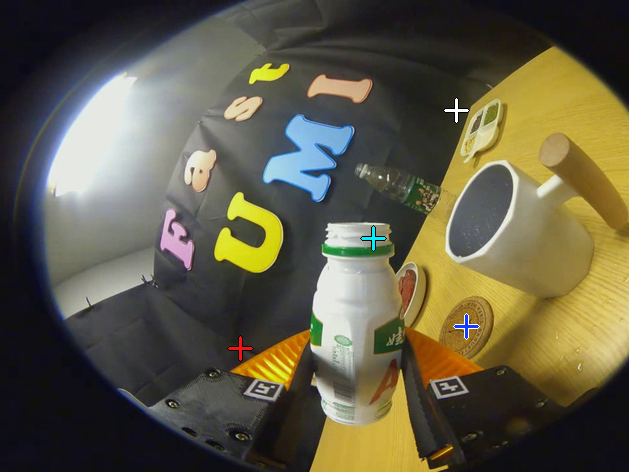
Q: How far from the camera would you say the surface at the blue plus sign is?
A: 16.4 cm
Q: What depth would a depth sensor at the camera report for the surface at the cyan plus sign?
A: 9.6 cm
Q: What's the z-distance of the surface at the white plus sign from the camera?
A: 57.1 cm
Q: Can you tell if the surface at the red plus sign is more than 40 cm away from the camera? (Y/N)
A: Y
